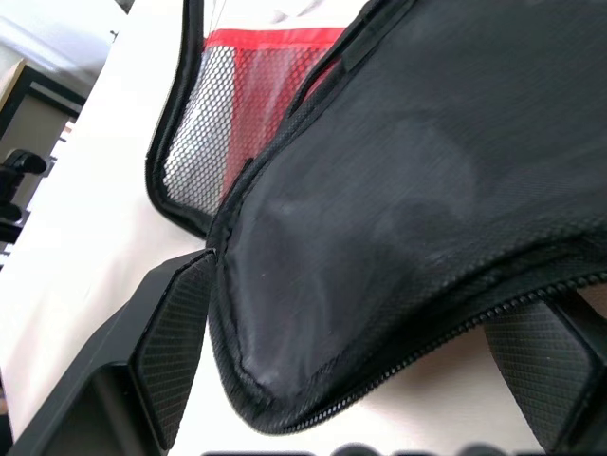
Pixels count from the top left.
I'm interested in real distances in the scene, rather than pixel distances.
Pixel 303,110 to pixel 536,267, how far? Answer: 11.6 centimeters
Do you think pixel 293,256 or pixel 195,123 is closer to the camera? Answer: pixel 293,256
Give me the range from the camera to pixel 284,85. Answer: 19.5 centimeters
